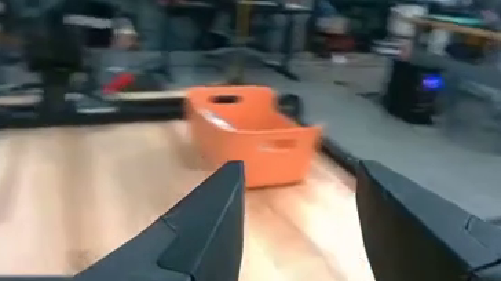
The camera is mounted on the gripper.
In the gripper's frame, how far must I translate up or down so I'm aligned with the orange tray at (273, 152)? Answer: down 18.3 centimeters
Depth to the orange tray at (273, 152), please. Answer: 53.4 centimeters
